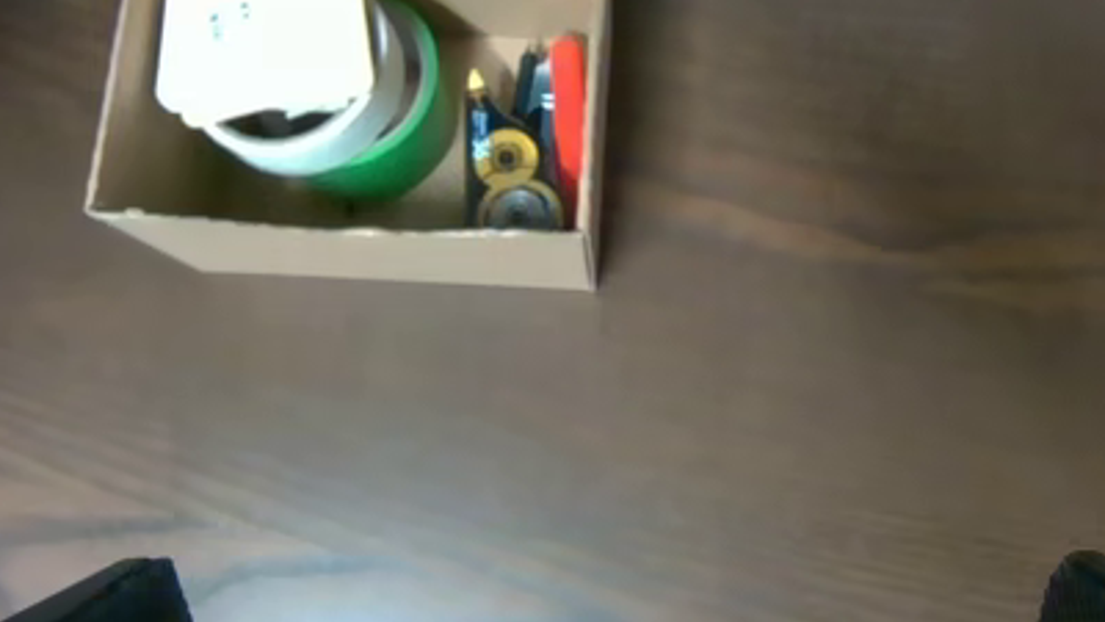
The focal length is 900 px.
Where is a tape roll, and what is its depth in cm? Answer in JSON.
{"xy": [509, 164], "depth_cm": 40.6}
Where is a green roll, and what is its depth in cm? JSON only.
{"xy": [385, 172], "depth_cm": 40.7}
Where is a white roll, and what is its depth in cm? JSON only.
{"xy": [299, 153], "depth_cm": 36.5}
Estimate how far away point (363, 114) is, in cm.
36.4
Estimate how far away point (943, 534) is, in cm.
40.1
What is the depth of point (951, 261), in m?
0.428
